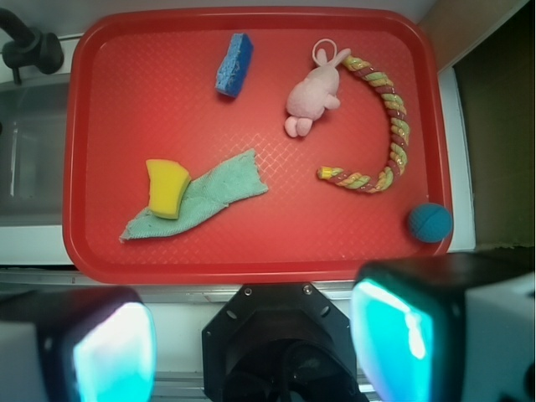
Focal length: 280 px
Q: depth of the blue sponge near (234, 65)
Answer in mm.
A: Estimated at 281 mm.
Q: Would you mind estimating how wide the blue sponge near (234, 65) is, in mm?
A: I'd say 28 mm.
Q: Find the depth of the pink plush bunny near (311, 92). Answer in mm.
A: Roughly 264 mm from the viewpoint.
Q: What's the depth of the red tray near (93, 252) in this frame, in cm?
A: It's about 28 cm away.
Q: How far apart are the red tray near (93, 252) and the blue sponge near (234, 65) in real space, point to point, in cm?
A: Around 24 cm, point to point.
